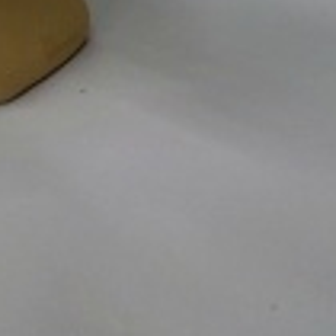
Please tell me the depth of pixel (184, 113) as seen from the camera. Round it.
11 in
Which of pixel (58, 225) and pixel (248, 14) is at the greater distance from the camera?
pixel (248, 14)
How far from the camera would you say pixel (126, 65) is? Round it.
12 in
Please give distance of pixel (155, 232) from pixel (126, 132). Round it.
2 in
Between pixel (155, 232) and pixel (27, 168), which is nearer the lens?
pixel (155, 232)
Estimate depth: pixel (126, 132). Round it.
11 in
